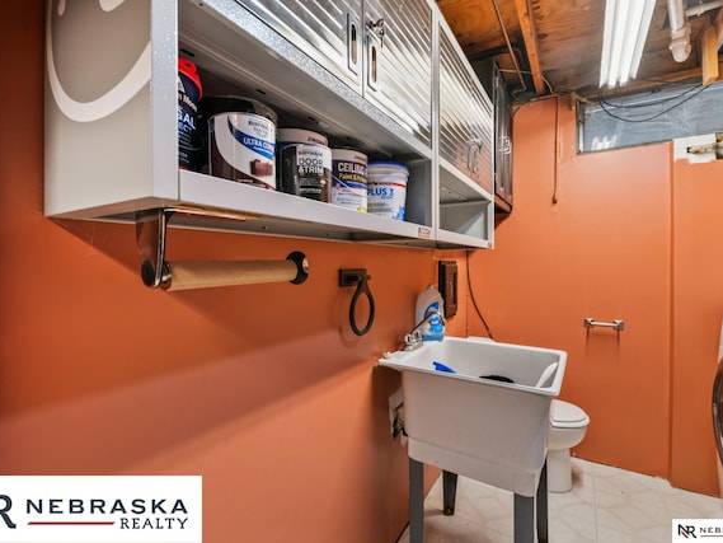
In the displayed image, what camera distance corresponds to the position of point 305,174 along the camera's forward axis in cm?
68

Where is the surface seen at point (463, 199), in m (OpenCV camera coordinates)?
(0.54, -0.38, 1.87)

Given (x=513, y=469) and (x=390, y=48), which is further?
(x=513, y=469)

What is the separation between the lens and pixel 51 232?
0.53m

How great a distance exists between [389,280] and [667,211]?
1.80 metres

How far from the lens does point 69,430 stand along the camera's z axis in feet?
1.81

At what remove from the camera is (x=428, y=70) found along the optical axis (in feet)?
3.69

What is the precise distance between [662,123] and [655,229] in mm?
667

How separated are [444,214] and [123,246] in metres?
1.69

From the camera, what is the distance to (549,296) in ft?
7.90

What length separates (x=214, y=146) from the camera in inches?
20.1

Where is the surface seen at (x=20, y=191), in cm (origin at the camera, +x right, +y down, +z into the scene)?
(-49, -12, 50)

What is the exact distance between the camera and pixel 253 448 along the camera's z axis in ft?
2.85

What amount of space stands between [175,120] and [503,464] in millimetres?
1413

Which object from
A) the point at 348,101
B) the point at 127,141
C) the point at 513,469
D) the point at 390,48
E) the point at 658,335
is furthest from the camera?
the point at 658,335

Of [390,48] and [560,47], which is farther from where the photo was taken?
[560,47]

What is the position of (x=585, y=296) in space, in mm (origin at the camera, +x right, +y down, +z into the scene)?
(1449, 165, 2301)

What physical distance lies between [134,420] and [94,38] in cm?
60

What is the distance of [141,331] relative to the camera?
2.10ft

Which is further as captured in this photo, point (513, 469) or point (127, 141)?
point (513, 469)

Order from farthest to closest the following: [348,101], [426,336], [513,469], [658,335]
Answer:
[658,335]
[426,336]
[513,469]
[348,101]

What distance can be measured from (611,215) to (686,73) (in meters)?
0.92

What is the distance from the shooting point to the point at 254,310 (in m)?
0.87
